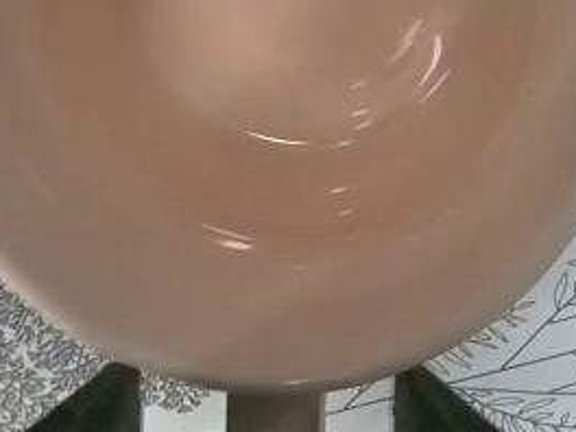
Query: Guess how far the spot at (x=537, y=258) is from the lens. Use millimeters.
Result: Maybe 101 mm.
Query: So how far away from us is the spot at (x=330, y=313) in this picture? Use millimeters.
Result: Around 108 mm.
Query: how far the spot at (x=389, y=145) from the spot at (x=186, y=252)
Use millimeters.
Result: Roughly 38 mm in a straight line.
